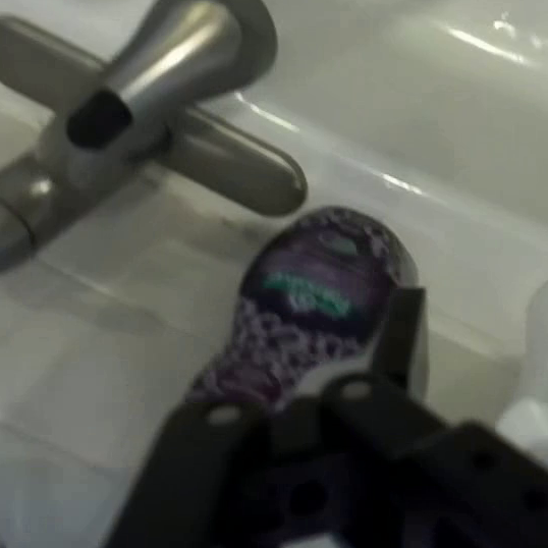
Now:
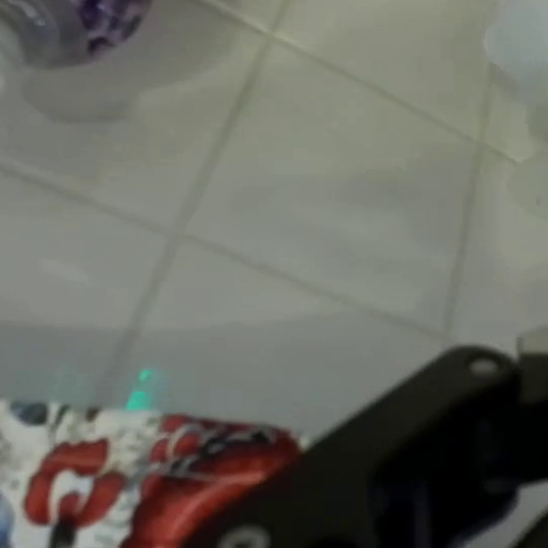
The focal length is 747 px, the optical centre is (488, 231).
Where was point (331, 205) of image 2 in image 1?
hidden
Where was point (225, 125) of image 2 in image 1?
hidden
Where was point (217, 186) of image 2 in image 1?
hidden
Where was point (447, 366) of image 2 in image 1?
on the gripper
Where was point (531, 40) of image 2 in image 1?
[524, 431]
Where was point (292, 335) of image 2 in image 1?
out of view
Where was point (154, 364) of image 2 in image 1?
out of view
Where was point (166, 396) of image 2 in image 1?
out of view
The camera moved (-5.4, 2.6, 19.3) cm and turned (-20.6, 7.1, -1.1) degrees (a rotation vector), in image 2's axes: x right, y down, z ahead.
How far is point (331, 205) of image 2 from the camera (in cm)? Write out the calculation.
In image 1: hidden, so can't triangulate
Depth by eye: about 31.3 cm
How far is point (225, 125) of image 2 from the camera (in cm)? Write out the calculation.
In image 1: hidden, so can't triangulate
Depth by eye: about 30.3 cm
